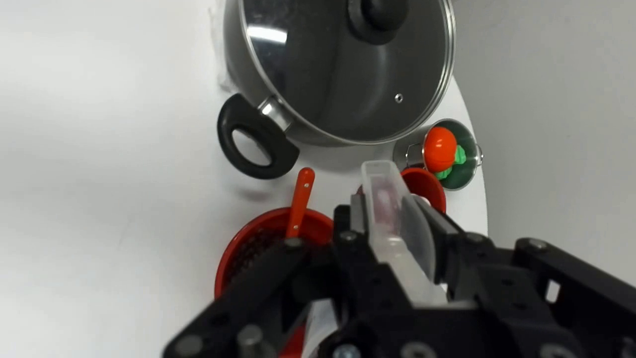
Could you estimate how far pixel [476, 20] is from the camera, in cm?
89.6 centimeters.
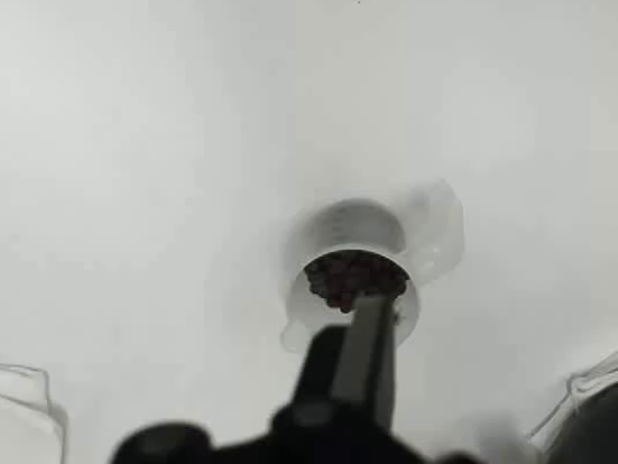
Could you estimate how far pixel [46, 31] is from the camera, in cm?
55.8 centimeters.
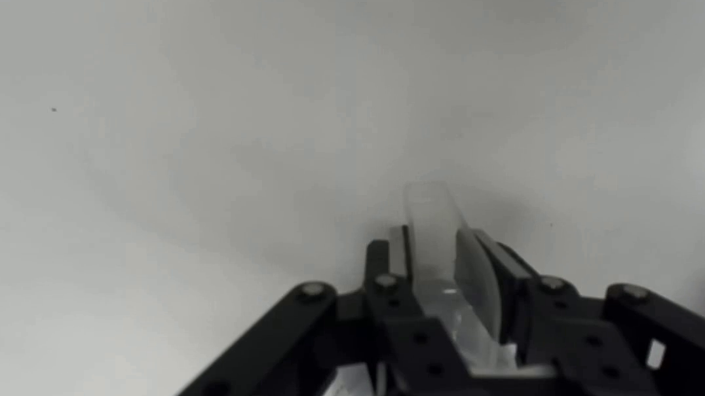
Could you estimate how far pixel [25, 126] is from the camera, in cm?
20.5 centimeters.
